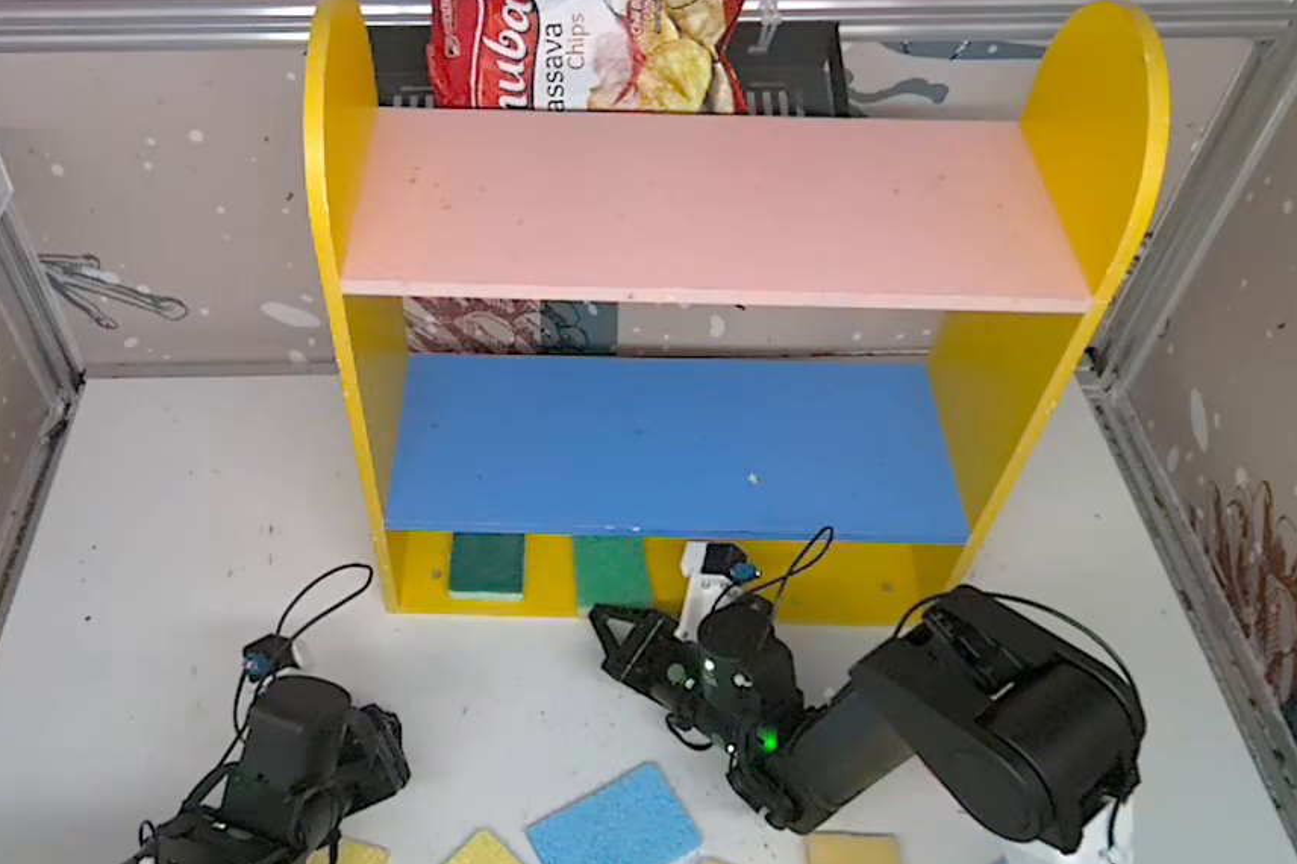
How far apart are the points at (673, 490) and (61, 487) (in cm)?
65.1
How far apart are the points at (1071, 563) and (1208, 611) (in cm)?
14.8
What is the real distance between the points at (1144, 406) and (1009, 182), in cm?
59.8
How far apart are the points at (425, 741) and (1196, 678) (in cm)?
69.6
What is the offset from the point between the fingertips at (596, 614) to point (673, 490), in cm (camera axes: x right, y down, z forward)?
6.3, -11.4, -5.6
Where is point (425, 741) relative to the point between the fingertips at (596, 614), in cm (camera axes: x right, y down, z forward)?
-15.0, 10.1, -5.8
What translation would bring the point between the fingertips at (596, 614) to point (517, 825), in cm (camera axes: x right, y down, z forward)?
-7.0, 15.8, -10.0
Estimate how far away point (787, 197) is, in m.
0.775
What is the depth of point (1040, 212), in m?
0.777
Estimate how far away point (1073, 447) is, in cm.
117.9
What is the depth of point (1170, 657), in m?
1.027
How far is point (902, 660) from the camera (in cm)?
60.8
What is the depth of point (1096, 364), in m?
1.258
